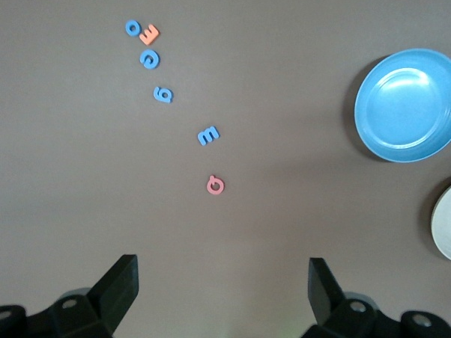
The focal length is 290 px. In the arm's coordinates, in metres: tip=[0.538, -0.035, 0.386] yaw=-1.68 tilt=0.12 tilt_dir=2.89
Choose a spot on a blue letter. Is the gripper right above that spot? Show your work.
Blue letter: pixel (210, 134)
Going straight down, the gripper lands at: (240, 150)
Gap right in the picture ≈ -0.054 m
Gap up in the picture ≈ 0.032 m
Picture right, in the arm's axes = (cos(yaw), sin(yaw)) = (cos(-1.68), sin(-1.68)) = (-0.109, -0.994)
Picture up, in the arm's axes = (-sin(yaw), cos(yaw)) = (0.994, -0.109)
Move = gap right × picture right + gap up × picture up = -0.054 × (-0.109, -0.994) + 0.032 × (0.994, -0.109) = (0.038, 0.050) m
Goal = tip + move = (0.538, -0.035) + (0.038, 0.050) = (0.576, 0.015) m
Distance to move = √(0.038² + 0.050²) = 0.063 m
Lined up (within 0.02 m)? 0.063 ≥ 0.02, so no
